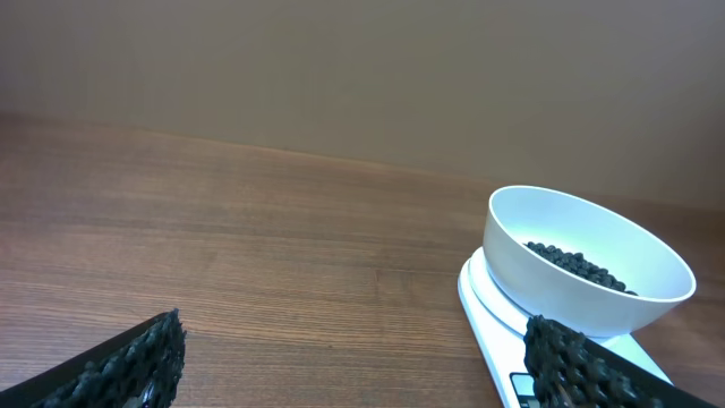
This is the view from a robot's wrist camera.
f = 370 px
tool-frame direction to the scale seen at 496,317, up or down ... Down.
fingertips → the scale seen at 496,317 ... 26 cm.
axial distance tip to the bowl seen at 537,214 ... 28 cm.
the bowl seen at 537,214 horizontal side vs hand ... Right.
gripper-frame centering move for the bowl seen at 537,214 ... Right by 19 cm and down by 11 cm.
